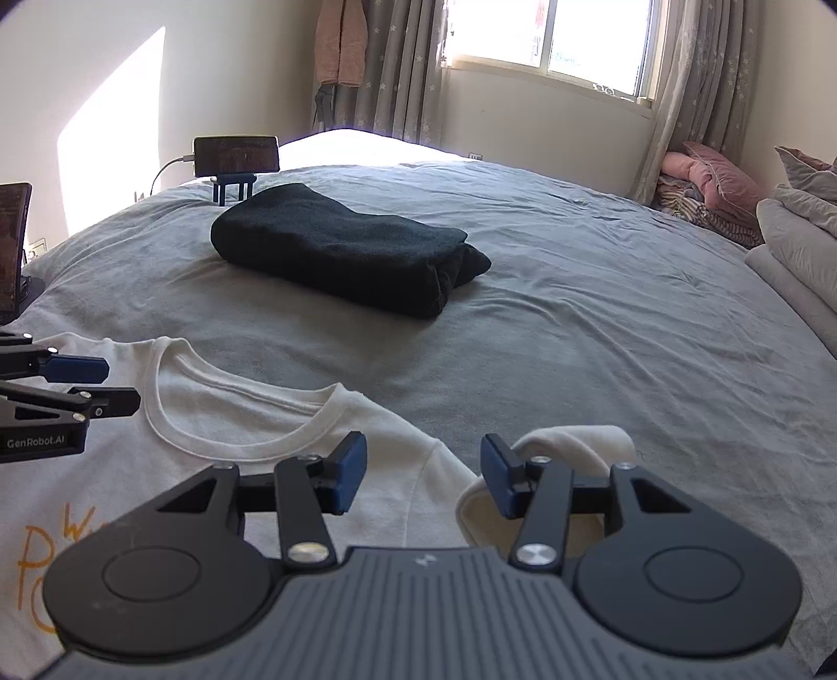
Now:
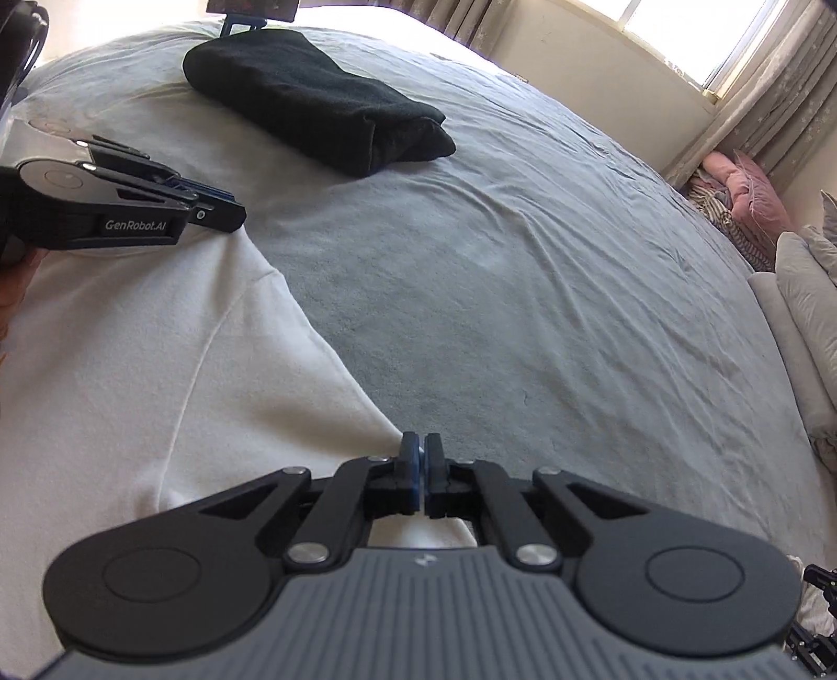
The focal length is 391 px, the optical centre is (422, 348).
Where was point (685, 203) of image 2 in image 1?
[665, 217]
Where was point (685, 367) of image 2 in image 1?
[733, 373]
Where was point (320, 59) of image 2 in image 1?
[333, 206]
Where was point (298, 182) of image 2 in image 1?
[389, 338]
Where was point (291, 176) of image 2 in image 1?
[380, 334]
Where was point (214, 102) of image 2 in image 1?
[259, 273]
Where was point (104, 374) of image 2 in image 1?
hidden
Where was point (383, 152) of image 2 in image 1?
[443, 288]
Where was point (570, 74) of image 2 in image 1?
[517, 134]
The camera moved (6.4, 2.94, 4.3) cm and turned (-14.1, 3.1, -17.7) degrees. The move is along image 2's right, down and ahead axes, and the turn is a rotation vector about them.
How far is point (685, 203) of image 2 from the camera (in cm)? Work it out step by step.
Match in image 1: (665, 217)
Lens distortion: too large to triangulate
Depth ≈ 97.6 cm
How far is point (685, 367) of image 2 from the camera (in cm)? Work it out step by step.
Match in image 1: (733, 373)
Lens distortion: too large to triangulate
Depth ≈ 34.6 cm
